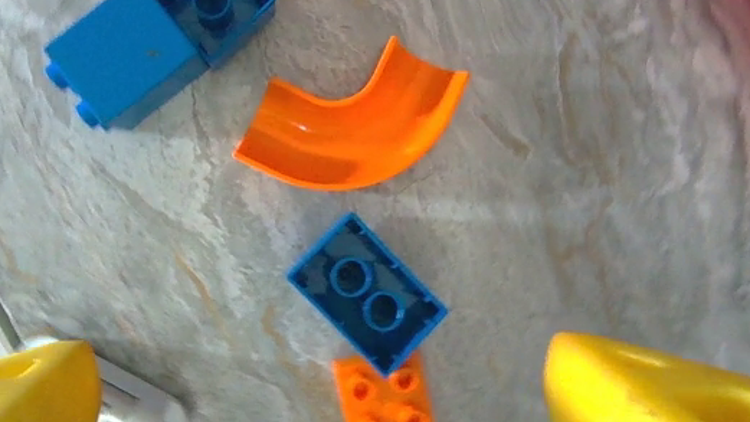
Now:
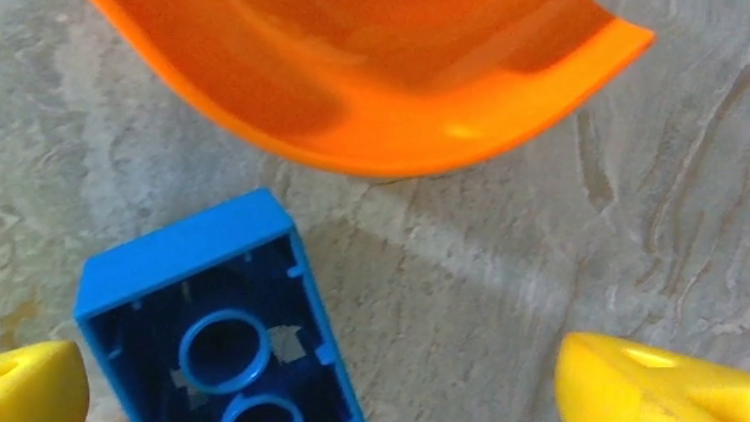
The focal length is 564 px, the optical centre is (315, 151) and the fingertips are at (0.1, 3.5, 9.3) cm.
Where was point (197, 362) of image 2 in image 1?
[341, 284]
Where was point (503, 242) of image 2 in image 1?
[480, 195]
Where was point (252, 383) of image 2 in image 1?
[370, 288]
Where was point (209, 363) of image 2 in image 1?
[347, 284]
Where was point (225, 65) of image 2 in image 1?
[305, 167]
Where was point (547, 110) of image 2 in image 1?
[439, 124]
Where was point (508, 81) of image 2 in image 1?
[421, 120]
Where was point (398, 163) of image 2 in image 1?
[387, 174]
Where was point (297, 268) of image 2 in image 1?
[363, 230]
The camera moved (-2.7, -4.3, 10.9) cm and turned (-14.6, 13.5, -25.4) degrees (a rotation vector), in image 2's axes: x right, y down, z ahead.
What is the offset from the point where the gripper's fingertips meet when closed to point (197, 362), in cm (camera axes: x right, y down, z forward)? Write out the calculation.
Same point in image 1: (341, 284)
Lens distortion: small
Without the rotation = (341, 284) rotated by (14.6, -13.5, 25.4) degrees = (183, 112)
Shift in y = 112 - 362 = -250 px
Pixels from centre = 112 - 151 = -39 px
Depth = (focal length · move down - pixels from centre · move ahead) / shift = (564 · (-4.3) - (-39) · 10.9) / (-250) = (-2425.2 - (-425.1)) / (-250) = -2000.1 / (-250) = 8.0 cm
Right of the camera = (x - centre x) · depth / focal length = (197 - 315) · 8.0 / 564 = -1.7 cm
Down from the camera = (y - centre y) · depth / focal length = (362 - 151) · 8.0 / 564 = 3.0 cm
From the fingertips = (right, down, depth) - fingertips = (-1.7, 3.0, 8.0) - (0.1, 3.5, 9.3) = (-1.8, -0.5, -1.3) cm
Between the fingers? maybe
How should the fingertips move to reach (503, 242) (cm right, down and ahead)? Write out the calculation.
Same point in image 1: (480, 195)
Lens distortion: small
Without the rotation = (480, 195) rotated by (14.6, -13.5, 25.4) degrees = (344, 91)
Shift in x = 344 - 503 = -159 px
Pixels from centre = 344 - 315 = 29 px
Depth = (focal length · move right - pixels from centre · move ahead) / shift = (564 · (-2.7) - 29 · 10.9) / (-159) = (-1522.8 - 316.1) / (-159) = -1838.9 / (-159) = 11.6 cm
Right of the camera = (x - centre x) · depth / focal length = (503 - 315) · 11.6 / 564 = 3.9 cm
Down from the camera = (y - centre y) · depth / focal length = (242 - 151) · 11.6 / 564 = 1.9 cm
From the fingertips = (right, down, depth) - fingertips = (3.9, 1.9, 11.6) - (0.1, 3.5, 9.3) = (3.8, -1.6, 2.3) cm
Between the fingers? no
